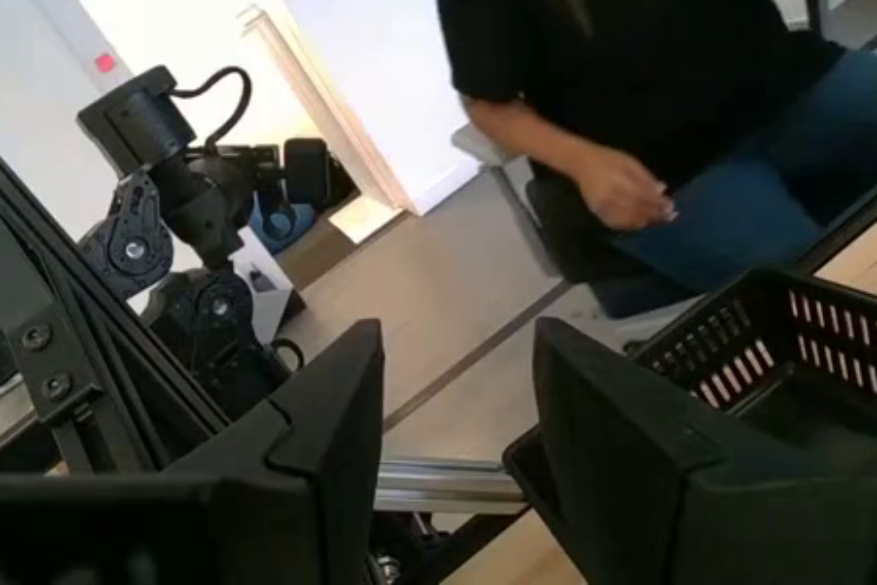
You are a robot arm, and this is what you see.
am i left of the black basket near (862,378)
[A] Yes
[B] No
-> A
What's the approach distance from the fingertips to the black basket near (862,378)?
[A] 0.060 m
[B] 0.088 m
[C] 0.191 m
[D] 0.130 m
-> D
